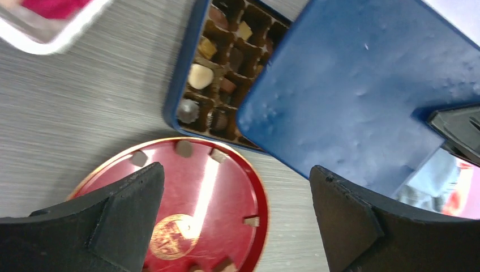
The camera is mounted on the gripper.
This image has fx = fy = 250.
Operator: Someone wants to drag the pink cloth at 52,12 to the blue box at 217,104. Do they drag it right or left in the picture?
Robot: Right
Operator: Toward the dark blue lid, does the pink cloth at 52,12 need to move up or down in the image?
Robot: Down
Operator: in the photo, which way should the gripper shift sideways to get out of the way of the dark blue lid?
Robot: Left
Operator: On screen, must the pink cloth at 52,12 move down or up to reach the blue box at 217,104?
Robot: Down
